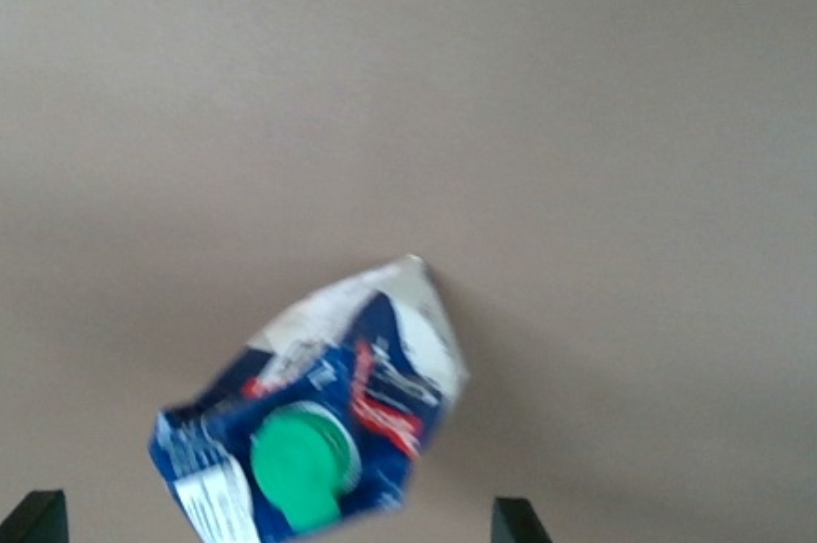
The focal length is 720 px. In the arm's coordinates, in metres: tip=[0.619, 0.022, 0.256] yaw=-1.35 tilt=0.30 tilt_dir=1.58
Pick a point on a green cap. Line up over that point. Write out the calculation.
Green cap: pixel (302, 452)
Where the gripper would land: (372, 412)
Offset right in the image ≈ -0.017 m
Offset up in the image ≈ -0.006 m
Image right, in the arm's axes = (cos(yaw), sin(yaw)) = (cos(-1.35), sin(-1.35)) = (0.219, -0.976)
Image up, in the arm's axes = (-sin(yaw), cos(yaw)) = (0.976, 0.219)
Move = offset right × image right + offset up × image up = -0.017 × (0.219, -0.976) + (-0.006) × (0.976, 0.219) = (-0.010, 0.015) m
Goal = tip + move = (0.619, 0.022) + (-0.010, 0.015) = (0.609, 0.037) m
Distance to move = √((-0.010)² + 0.015²) = 0.018 m
Lined up to begin with (within 0.02 m)? 0.018 < 0.02, so yes
